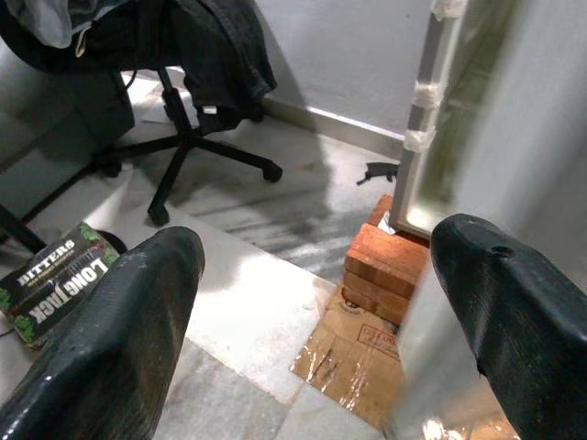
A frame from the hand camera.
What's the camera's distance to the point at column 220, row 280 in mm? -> 930 millimetres.
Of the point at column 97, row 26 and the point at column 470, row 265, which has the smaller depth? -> The point at column 470, row 265.
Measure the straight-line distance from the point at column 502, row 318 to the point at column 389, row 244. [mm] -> 687 millimetres.
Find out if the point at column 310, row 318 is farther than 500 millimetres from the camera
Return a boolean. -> True
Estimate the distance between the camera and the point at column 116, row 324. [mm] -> 58 millimetres.
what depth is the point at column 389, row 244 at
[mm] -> 741 millimetres.
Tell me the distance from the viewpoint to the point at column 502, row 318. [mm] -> 71 millimetres.
